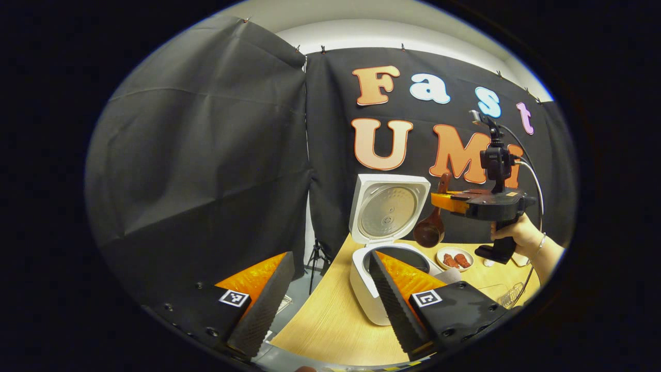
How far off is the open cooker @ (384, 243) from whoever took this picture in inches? 20.5in.
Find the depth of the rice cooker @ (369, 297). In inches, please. 12.8in.
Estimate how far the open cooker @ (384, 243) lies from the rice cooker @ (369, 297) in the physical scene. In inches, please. 9.3in.
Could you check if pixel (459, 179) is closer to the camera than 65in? Yes.
